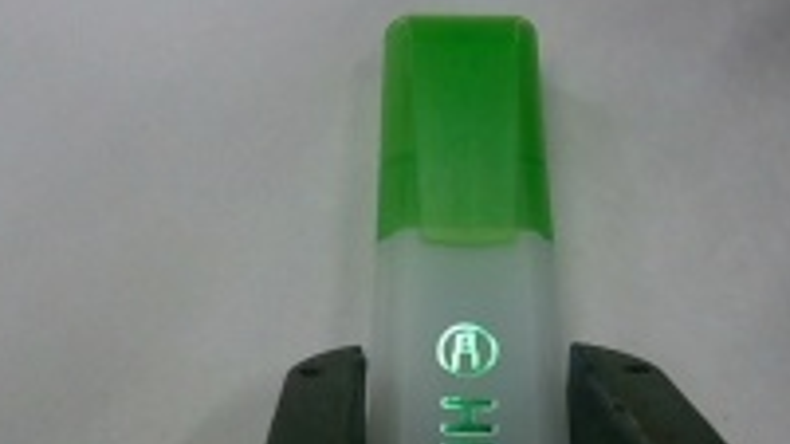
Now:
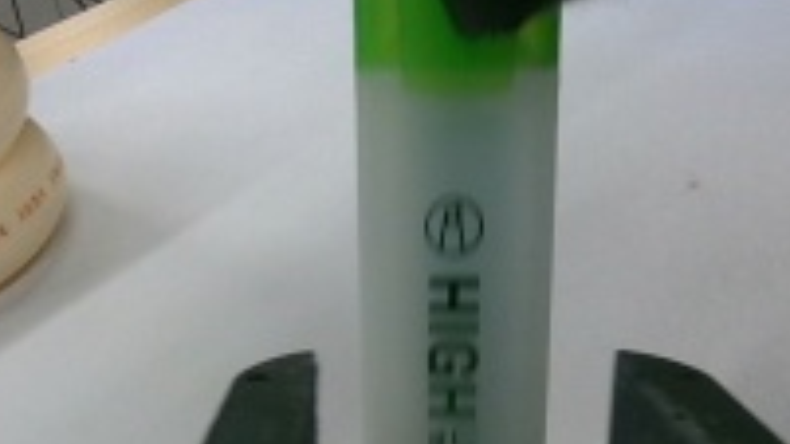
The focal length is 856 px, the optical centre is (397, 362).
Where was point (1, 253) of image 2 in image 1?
out of view
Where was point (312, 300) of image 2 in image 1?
[64, 56]
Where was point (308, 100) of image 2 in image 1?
out of view
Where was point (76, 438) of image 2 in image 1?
out of view
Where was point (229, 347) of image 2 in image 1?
out of view
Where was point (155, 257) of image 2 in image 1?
out of view
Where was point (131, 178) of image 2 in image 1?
out of view
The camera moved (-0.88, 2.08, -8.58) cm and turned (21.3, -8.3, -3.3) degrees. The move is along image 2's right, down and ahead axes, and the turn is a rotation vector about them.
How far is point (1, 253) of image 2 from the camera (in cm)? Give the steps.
Same point in image 1: out of view, so can't triangulate
Estimated depth ~ 25.2 cm
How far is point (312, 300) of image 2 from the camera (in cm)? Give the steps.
Same point in image 1: (64, 56)
Lens distortion: small
Corrected for the turn = (64, 56) rotated by (-21.3, 8.3, 3.3) degrees = (224, 379)
Shift in x = 224 - 312 = -88 px
Pixels from centre = 224 - 397 = -173 px
Depth = (focal length * move right - pixels from centre * move ahead) / shift = (856 * (-0.88) - (-173) * (-8.58)) / (-88) = (-753.28 - 1484.34) / (-88) = -2237.62 / (-88) = 25.4 cm
